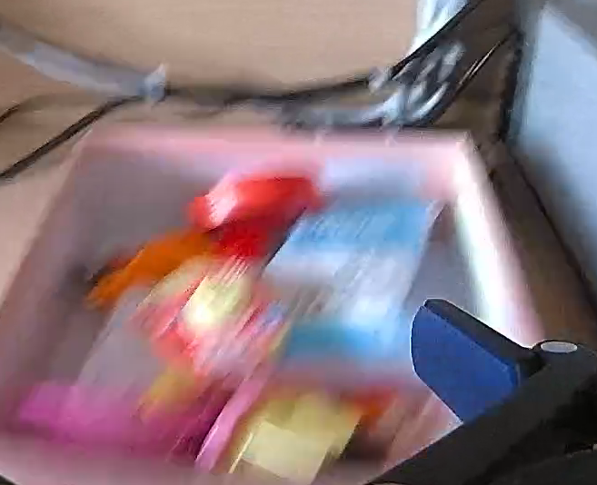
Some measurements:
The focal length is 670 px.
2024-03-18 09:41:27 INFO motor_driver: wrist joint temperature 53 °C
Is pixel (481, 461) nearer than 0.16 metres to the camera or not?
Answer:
yes
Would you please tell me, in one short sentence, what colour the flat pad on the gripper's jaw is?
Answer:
The pad on the gripper's jaw is blue.
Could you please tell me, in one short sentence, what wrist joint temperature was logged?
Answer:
The logged wrist joint temperature was 53 °C.
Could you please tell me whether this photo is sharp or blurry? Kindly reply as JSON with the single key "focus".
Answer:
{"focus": "blurry"}
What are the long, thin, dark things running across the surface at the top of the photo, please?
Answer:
Black cables
